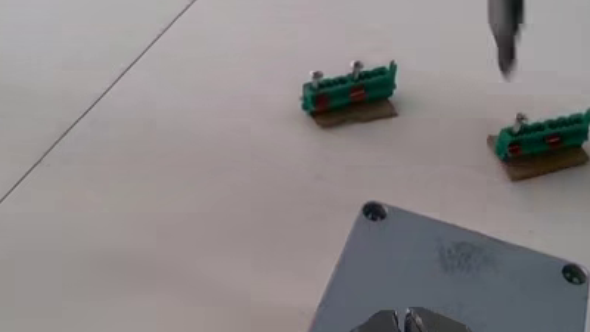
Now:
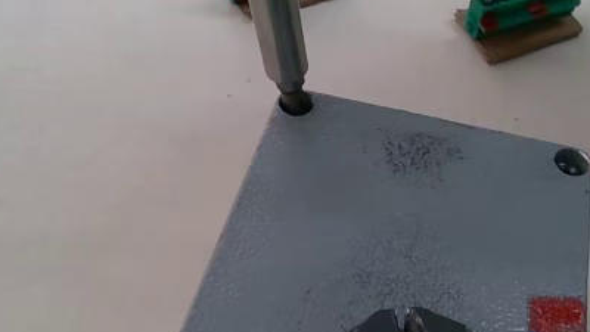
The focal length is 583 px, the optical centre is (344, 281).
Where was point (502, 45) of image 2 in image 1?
[523, 166]
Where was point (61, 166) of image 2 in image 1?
[167, 234]
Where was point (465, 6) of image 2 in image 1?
[495, 134]
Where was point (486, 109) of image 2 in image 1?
[508, 218]
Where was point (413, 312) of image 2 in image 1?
on the gripper
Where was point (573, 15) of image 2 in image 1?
[582, 147]
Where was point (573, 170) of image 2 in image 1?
[575, 280]
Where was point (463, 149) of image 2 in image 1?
[495, 257]
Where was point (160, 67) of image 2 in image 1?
[248, 161]
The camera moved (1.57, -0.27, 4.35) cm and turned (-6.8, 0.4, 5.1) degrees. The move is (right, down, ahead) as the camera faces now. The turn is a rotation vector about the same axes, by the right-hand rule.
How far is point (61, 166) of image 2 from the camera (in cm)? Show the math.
Match in image 1: (167, 234)
Lens distortion: small
Without the rotation = (167, 234) rotated by (6.8, -0.4, -5.1) degrees = (153, 180)
Shift in x = 153 - 61 = 92 px
Pixels from centre = 153 - 344 = -191 px
Depth = (focal length * move right - pixels from centre * move ahead) / shift = (583 * 1.57 - (-191) * 4.35) / 92 = (915.31 - (-830.85)) / 92 = 1746.16 / 92 = 19.0 cm
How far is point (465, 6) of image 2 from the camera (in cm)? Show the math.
Match in image 1: (495, 134)
Lens distortion: small
Without the rotation = (495, 134) rotated by (6.8, -0.4, -5.1) degrees = (479, 45)
Shift in y = 45 - 6 = 39 px
Pixels from centre = 45 - 281 = -236 px
Depth = (focal length * move down - pixels from centre * move ahead) / shift = (583 * (-0.27) - (-236) * 4.35) / 39 = (-157.41 - (-1026.6)) / 39 = 869.19 / 39 = 22.3 cm
